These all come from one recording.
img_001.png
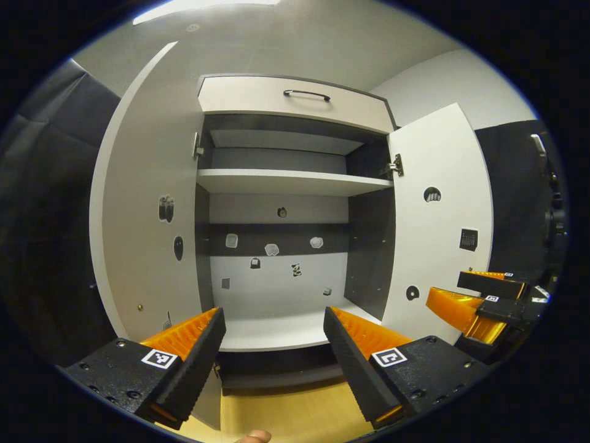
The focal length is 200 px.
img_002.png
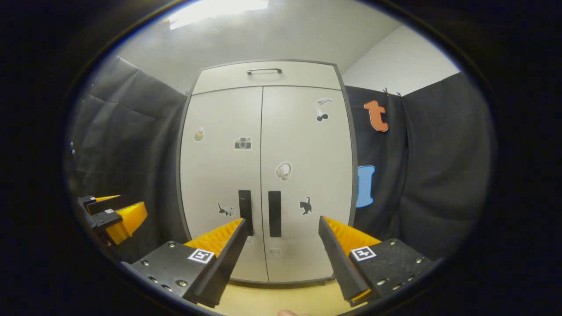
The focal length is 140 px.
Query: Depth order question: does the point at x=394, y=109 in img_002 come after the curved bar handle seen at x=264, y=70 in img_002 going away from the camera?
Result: Yes
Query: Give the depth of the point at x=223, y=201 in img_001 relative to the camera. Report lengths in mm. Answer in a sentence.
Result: The point at x=223, y=201 in img_001 lies at roughly 315 millimeters from the camera.
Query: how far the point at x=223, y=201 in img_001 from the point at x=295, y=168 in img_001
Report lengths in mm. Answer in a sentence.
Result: As the crow flies, the point at x=223, y=201 in img_001 to the point at x=295, y=168 in img_001 is 145 millimeters.
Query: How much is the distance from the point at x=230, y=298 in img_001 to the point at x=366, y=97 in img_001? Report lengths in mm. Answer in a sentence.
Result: In the real scene, the point at x=230, y=298 in img_001 and the point at x=366, y=97 in img_001 are separated by 447 millimeters, point to point.
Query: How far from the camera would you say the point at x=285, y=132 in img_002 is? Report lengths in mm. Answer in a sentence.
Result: The point at x=285, y=132 in img_002 sits 364 millimeters from the camera.
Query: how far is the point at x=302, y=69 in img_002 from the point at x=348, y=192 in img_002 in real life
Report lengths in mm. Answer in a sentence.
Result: The segment joining the point at x=348, y=192 in img_002 and the point at x=302, y=69 in img_002 has a length of 479 millimeters.
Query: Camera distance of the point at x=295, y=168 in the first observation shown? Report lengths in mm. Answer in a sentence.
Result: Along the camera's viewing axis, the point at x=295, y=168 in the first observation shown is 346 millimeters out.
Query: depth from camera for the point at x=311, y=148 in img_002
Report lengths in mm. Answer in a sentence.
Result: The camera sees the point at x=311, y=148 in img_002 at a depth of 361 millimeters.
